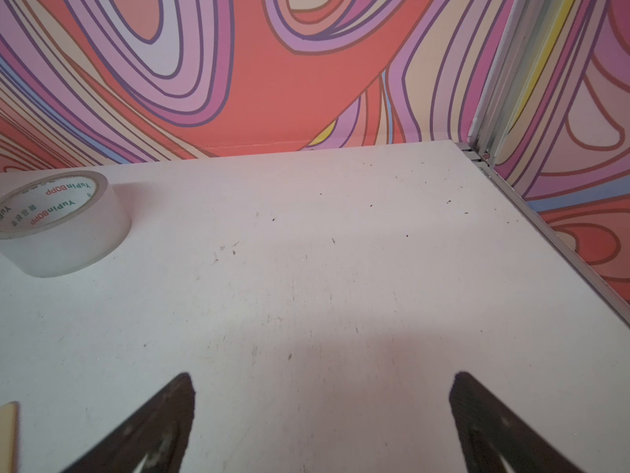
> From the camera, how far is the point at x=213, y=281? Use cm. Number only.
23.5
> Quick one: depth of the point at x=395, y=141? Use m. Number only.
0.423
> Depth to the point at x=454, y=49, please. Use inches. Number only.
13.8
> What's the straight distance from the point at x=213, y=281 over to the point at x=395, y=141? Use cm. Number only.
33.9
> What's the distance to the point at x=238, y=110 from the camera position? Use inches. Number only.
15.2
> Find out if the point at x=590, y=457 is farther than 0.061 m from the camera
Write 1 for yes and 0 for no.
1
